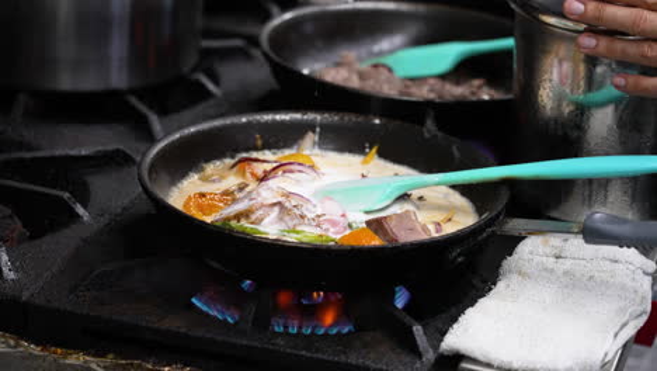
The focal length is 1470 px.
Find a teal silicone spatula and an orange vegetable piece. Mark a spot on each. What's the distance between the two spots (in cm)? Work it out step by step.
Teal silicone spatula: at (438, 56), depth ≈ 143.6 cm
Orange vegetable piece: at (205, 204), depth ≈ 109.3 cm
Difference across the image ≈ 24.3 cm
Depth difference = 143.6 − 109.3 = 34.3 cm
Total distance = √(difference across the image² + depth difference²) = √(24.3² + 34.3²) = 42.0 cm
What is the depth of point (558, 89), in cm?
117.0
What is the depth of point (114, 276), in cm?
105.9
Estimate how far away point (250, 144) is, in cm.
121.0
